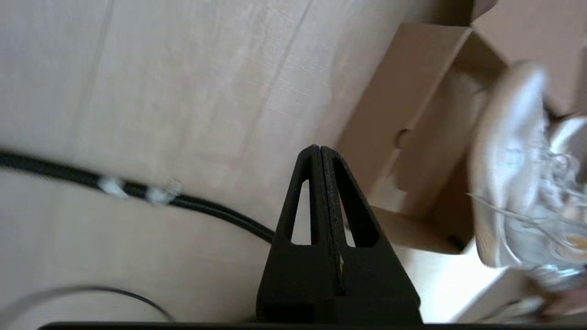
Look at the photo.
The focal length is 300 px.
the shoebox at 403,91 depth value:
40.7cm
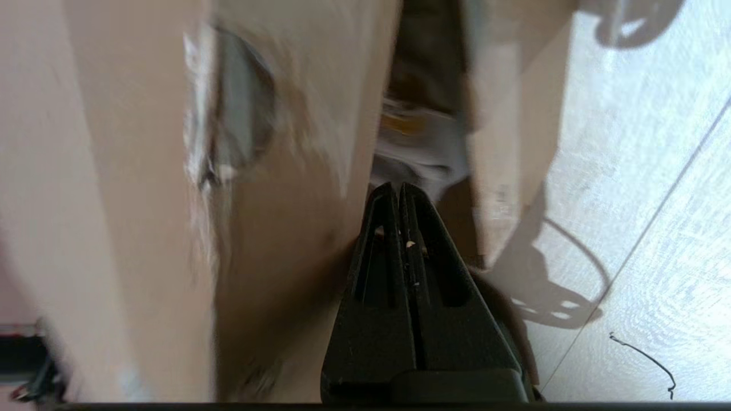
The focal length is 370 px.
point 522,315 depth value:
49.7cm
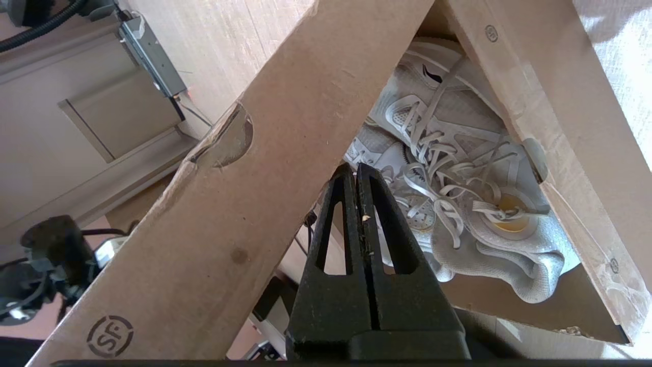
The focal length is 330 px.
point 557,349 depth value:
46.0cm
